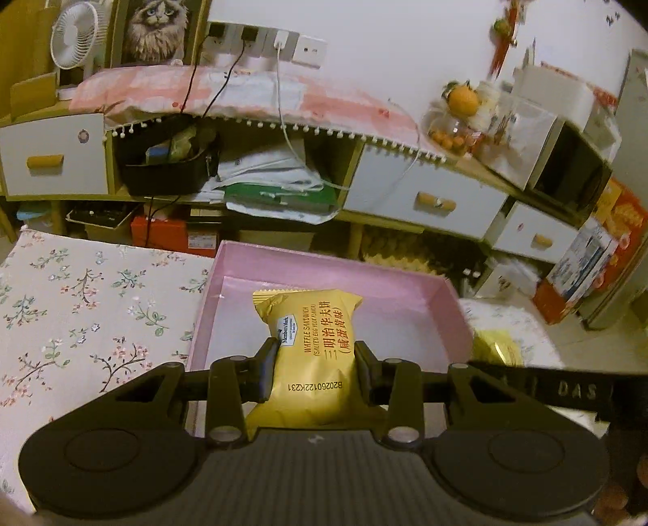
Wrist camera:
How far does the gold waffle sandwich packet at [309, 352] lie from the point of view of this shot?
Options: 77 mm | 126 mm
126 mm
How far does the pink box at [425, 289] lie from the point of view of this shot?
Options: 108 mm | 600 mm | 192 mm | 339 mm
339 mm
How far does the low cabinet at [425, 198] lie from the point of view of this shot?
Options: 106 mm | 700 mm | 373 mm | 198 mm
700 mm
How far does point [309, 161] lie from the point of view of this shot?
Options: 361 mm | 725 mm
725 mm
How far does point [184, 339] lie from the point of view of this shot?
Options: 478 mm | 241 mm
241 mm
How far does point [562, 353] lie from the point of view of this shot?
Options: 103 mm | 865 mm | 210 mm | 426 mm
865 mm
